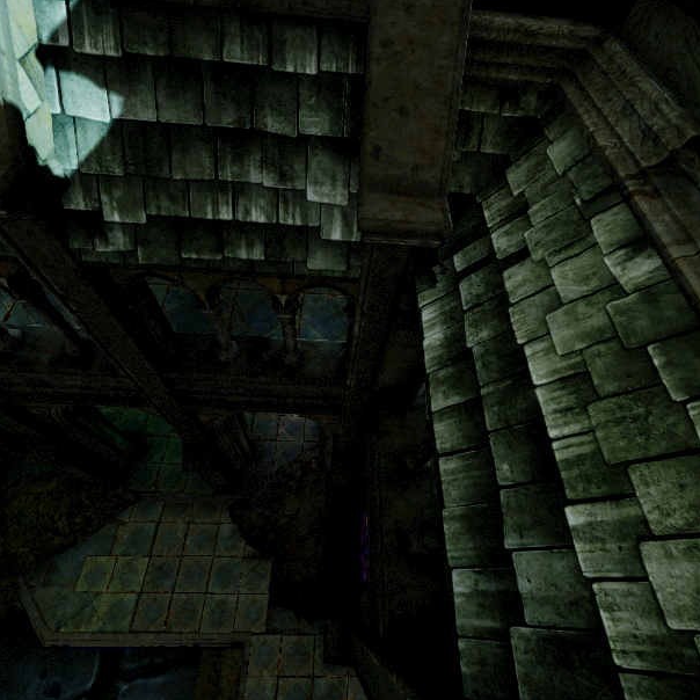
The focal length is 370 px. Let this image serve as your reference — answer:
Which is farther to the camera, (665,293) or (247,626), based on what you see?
(247,626)

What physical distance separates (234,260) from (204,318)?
4071mm

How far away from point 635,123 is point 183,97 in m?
3.54

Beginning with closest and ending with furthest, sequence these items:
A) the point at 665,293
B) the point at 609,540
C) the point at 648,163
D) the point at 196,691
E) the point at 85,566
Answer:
the point at 609,540 → the point at 665,293 → the point at 648,163 → the point at 196,691 → the point at 85,566

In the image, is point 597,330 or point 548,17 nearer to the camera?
point 597,330

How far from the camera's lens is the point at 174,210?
3.45 metres

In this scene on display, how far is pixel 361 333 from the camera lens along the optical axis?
4.43 meters

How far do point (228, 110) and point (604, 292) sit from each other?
3.29 m

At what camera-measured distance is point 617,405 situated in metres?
2.02

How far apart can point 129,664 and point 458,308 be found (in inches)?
446

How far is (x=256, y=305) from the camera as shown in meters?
7.55

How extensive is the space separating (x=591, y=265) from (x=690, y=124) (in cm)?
101

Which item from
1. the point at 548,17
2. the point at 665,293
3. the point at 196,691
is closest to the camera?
the point at 665,293

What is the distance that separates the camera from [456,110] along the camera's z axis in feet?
9.06

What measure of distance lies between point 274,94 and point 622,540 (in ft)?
13.0

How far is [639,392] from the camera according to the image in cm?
197

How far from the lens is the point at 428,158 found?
2838mm

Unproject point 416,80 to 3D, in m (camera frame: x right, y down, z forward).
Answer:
(0.48, -1.96, 2.69)

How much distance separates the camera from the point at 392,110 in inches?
108

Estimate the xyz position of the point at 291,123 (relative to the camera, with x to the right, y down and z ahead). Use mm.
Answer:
(-518, -2002, 3277)

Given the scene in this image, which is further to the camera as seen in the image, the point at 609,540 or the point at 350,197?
the point at 350,197

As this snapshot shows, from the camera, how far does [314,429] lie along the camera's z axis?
38.2ft

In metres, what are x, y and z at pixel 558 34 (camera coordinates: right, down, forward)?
(1.76, -2.68, 3.14)
